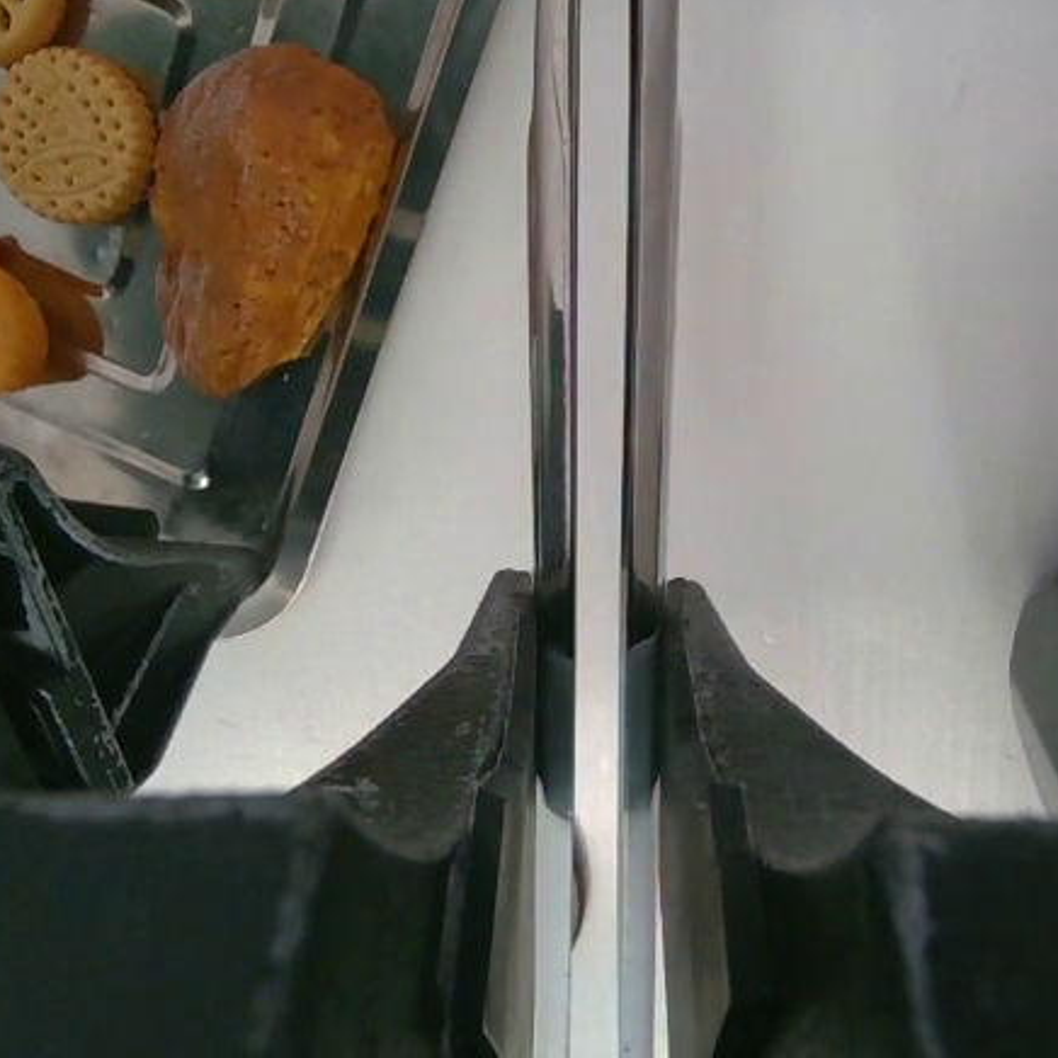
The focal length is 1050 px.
[request] Turn the picture a quarter turn clockwise: would the cookie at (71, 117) be below or above the orange-brown pastry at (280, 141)?
[reply] above
[request] If you sort the cookie and the orange-brown pastry by negative x ascending, which is at index 0, the cookie or the orange-brown pastry?
[reply] the orange-brown pastry
